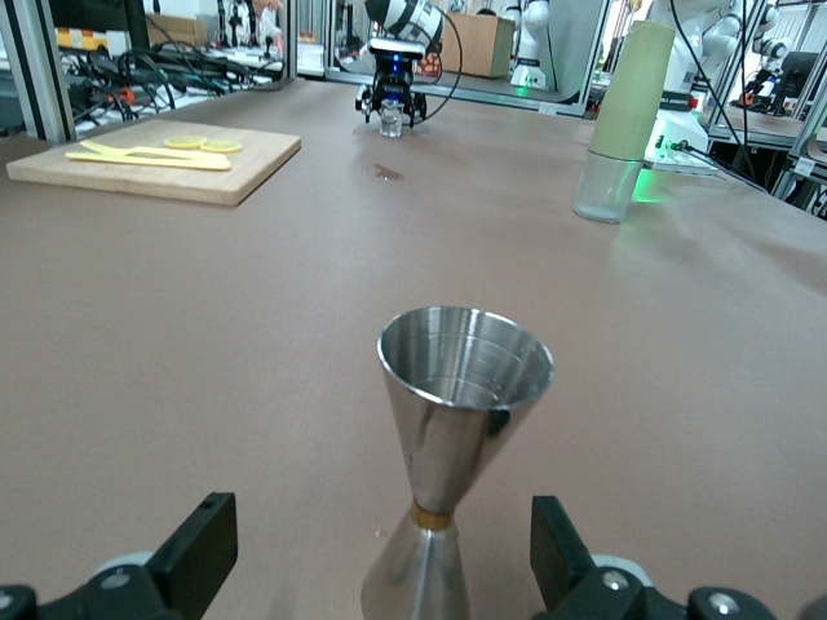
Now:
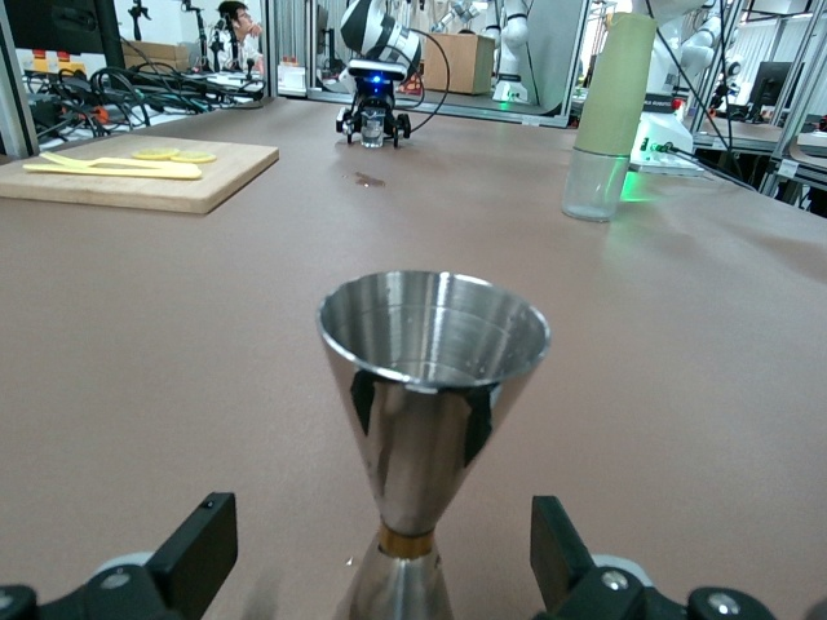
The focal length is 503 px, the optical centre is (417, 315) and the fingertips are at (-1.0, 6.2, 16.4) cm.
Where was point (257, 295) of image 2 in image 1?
[287, 290]
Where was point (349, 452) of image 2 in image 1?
[371, 444]
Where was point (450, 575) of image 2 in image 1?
[464, 548]
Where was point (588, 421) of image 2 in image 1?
[587, 420]
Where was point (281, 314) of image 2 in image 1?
[309, 310]
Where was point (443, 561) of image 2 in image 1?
[460, 535]
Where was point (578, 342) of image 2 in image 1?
[582, 344]
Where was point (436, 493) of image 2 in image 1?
[457, 484]
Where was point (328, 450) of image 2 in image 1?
[352, 441]
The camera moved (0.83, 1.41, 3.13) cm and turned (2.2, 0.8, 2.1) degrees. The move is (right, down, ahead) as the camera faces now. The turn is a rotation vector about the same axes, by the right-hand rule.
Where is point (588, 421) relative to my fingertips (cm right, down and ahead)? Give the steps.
Match in image 1: (587, 420)
Lens distortion: small
Corrected for the turn = (587, 420) rotated by (-2.2, -0.8, -2.1) degrees = (585, 434)
Shift in y = 434 - 421 = 13 px
Pixels from centre = 434 - 315 = 119 px
Depth = (focal length · move down - pixels from centre · move ahead) / shift = (503 · 1.41 - 119 · 3.13) / 13 = (709.23 - 372.47) / 13 = 336.76 / 13 = 25.9 cm
Right of the camera = (x - centre x) · depth / focal length = (588 - 417) · 25.9 / 503 = 8.8 cm
Down from the camera = (y - centre y) · depth / focal length = (421 - 315) · 25.9 / 503 = 5.5 cm
From the fingertips = (right, down, depth) - fingertips = (8.8, 5.5, 25.9) - (-1.0, 6.2, 16.4) = (9.8, -0.7, 9.5) cm
If I closed now, would that point be between the fingertips? no
